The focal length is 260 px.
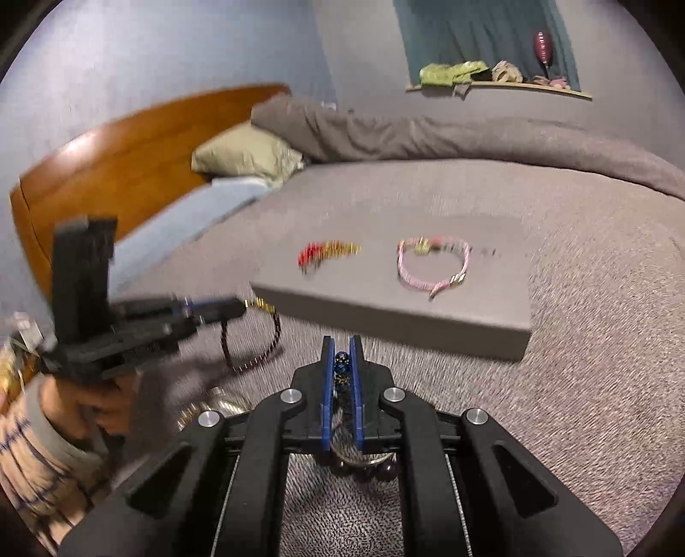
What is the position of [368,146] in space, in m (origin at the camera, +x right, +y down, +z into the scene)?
(0.103, -0.473, 0.841)

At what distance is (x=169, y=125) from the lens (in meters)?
0.83

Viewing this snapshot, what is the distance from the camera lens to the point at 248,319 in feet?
0.99

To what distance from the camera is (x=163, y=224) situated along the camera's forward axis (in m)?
0.67

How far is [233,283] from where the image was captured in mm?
380

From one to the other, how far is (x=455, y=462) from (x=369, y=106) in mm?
2494

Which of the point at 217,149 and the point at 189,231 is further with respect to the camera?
the point at 217,149

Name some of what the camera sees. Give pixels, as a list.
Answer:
- blue beaded strand (341, 371)

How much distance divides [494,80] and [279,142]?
184.8 centimetres

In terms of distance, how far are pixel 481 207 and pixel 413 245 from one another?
0.766ft

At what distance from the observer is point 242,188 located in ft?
2.67

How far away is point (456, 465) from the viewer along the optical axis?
0.202ft

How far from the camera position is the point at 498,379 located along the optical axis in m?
0.16

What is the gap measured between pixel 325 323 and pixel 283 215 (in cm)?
40.2

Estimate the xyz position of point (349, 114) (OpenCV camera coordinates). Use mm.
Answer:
(37, -636, 865)

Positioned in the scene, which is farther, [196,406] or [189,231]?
[189,231]

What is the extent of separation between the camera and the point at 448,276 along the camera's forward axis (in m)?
0.22

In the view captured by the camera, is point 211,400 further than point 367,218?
No
